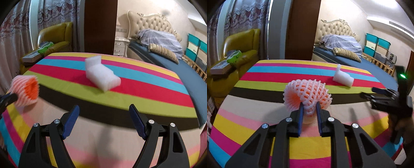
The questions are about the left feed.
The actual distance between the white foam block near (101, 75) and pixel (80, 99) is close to 7.5 centimetres.
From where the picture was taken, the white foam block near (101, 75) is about 19.3 centimetres away.
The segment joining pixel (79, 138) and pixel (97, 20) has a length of 72.8 centimetres.
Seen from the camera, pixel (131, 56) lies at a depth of 153.5 centimetres.
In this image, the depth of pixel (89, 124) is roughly 13.4 centimetres.
